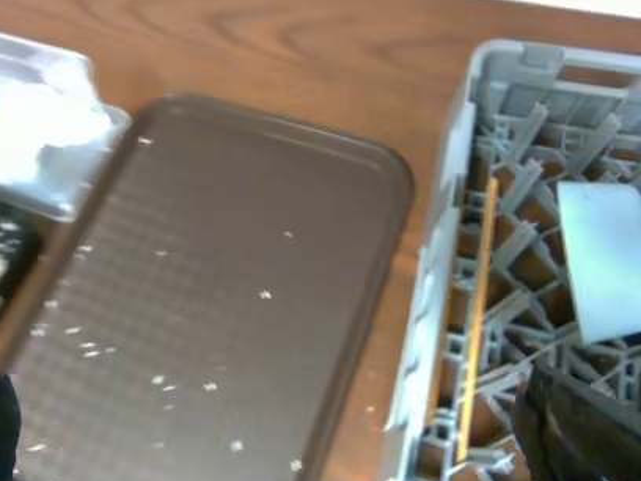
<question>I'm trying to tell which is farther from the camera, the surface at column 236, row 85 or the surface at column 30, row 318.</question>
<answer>surface at column 236, row 85</answer>
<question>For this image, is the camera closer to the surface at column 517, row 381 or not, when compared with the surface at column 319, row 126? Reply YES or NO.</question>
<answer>YES</answer>
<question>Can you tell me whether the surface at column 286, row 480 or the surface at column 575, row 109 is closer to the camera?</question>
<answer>surface at column 286, row 480</answer>
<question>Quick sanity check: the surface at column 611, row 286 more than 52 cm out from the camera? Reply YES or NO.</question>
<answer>NO</answer>
